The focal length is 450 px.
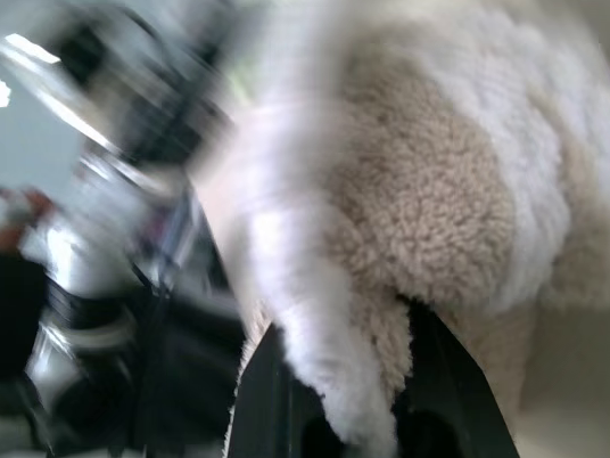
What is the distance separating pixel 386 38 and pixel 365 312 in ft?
0.16

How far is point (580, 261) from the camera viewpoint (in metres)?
0.07

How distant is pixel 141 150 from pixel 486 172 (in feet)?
0.77

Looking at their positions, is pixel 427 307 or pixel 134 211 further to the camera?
pixel 134 211

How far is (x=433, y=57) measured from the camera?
7.7 cm

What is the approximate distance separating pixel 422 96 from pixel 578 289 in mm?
42

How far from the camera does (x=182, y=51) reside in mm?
268

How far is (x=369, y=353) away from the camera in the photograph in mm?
60

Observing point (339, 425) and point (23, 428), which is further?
point (23, 428)

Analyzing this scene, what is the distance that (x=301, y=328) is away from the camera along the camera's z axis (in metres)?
0.06

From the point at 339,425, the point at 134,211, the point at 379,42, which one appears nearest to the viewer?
the point at 339,425

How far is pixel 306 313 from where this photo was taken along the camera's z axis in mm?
60

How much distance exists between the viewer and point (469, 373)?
62 mm

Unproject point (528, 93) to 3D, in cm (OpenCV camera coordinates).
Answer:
(3.6, -2.2, 7.3)

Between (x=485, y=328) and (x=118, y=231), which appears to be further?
(x=118, y=231)

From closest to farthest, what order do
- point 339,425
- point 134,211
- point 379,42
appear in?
1. point 339,425
2. point 379,42
3. point 134,211

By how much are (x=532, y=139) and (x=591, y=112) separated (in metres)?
0.01

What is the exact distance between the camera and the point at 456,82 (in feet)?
0.24

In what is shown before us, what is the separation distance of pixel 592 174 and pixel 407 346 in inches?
1.58

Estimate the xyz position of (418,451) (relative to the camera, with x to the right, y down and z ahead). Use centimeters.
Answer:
(1.6, 3.1, 6.1)

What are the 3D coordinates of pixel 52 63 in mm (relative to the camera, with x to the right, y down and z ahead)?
(-133, -87, 236)

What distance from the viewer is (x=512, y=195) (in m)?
0.07
